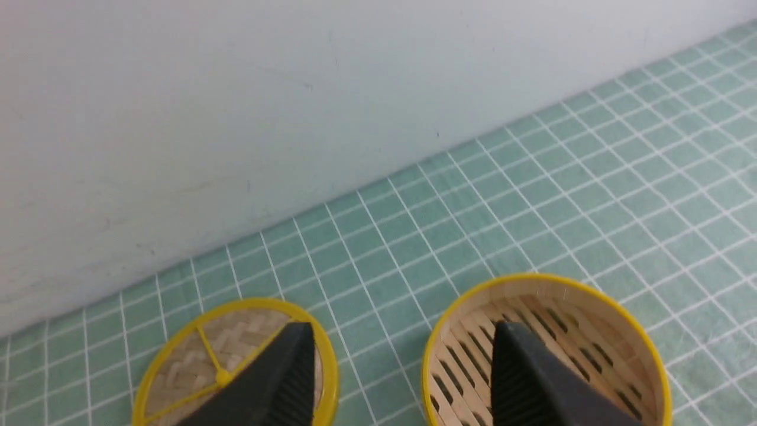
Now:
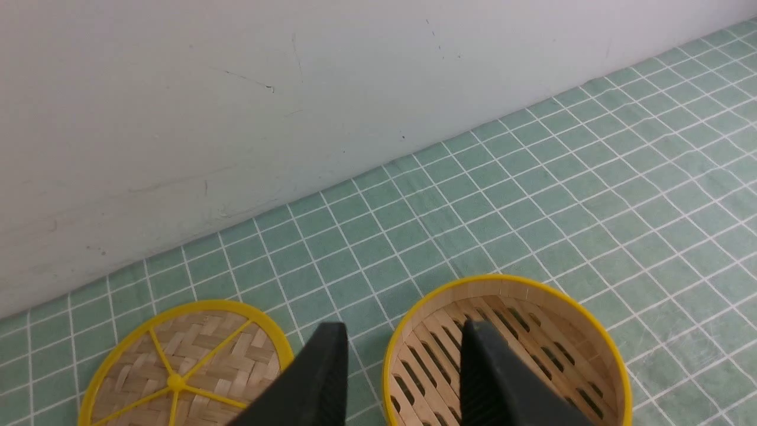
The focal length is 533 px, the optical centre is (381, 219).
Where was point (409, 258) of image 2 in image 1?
[445, 257]
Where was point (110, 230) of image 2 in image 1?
[158, 232]
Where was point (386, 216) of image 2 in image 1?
[422, 214]
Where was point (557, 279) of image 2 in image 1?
[595, 279]
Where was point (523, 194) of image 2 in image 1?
[559, 191]
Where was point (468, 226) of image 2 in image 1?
[504, 224]
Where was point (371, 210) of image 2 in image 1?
[407, 209]
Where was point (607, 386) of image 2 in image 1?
[646, 388]
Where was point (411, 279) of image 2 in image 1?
[448, 278]
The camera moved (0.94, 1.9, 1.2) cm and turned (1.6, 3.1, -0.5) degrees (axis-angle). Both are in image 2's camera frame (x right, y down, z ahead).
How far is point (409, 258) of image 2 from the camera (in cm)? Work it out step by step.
In image 1: (445, 257)
Lens distortion: small
Without the rotation = (445, 257) rotated by (-1.6, -3.1, 0.5) degrees = (416, 272)
Parallax in y = 272 - 258 = 14 px
Pixels from centre = 272 - 219 = 53 px
Depth = (focal length * move down - pixels from centre * move ahead) / parallax = (533 * 1.9 - 53 * 1.2) / 14 = (1012.7 - 63.6) / 14 = 949.1 / 14 = 67.8 cm
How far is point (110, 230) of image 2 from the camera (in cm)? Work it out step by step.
In image 1: (158, 232)
Lens distortion: small
Without the rotation = (158, 232) rotated by (-1.6, -3.1, 0.5) degrees = (123, 245)
Parallax in y = 245 - 230 = 15 px
Pixels from centre = 245 - 219 = 26 px
Depth = (focal length * move down - pixels from centre * move ahead) / parallax = (533 * 1.9 - 26 * 1.2) / 15 = (1012.7 - 31.2) / 15 = 981.5 / 15 = 65.4 cm
